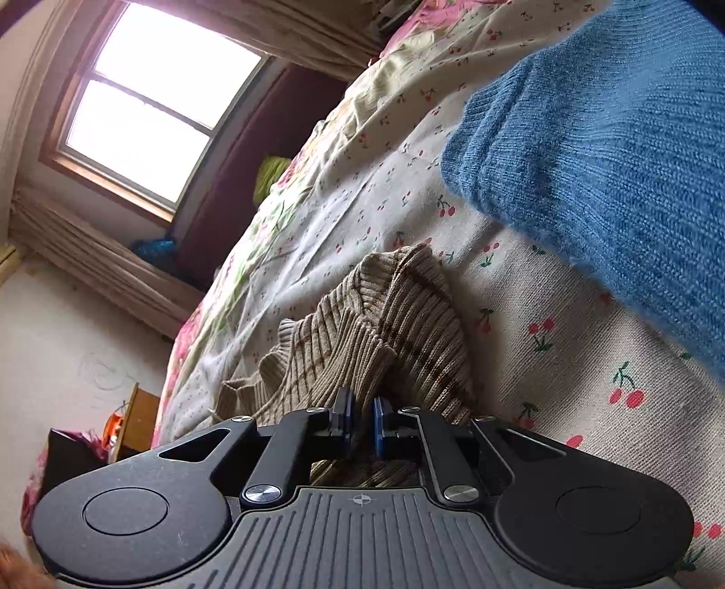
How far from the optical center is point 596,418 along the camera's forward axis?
0.084m

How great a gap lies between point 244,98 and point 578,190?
7.492 ft

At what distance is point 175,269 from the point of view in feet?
7.082

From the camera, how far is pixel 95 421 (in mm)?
1499

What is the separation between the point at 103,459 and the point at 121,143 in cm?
211.5

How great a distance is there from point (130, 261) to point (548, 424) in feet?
8.414

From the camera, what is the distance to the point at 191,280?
221.4 centimetres

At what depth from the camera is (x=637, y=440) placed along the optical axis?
0.068m

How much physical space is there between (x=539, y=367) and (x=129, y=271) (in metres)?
2.571

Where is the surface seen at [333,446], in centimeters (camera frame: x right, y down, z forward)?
(-0.8, 3.7, 9.0)

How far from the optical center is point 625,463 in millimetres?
68

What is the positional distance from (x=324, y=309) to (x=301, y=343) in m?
0.035

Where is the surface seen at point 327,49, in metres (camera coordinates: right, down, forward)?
(-0.190, -1.386, 1.367)

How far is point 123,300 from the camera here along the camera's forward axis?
6.670ft

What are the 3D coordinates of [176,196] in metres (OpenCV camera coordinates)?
(-1.392, -0.872, 2.128)

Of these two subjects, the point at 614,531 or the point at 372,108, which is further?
the point at 372,108

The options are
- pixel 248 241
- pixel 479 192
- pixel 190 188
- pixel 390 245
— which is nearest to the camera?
pixel 479 192

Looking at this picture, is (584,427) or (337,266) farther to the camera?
(337,266)

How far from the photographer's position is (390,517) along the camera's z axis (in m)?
0.051

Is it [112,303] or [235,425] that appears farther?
[112,303]

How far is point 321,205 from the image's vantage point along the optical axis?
1.461 ft

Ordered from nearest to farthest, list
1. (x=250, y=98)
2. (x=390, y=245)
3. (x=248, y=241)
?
(x=390, y=245) < (x=248, y=241) < (x=250, y=98)

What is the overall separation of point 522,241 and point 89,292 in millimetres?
2870
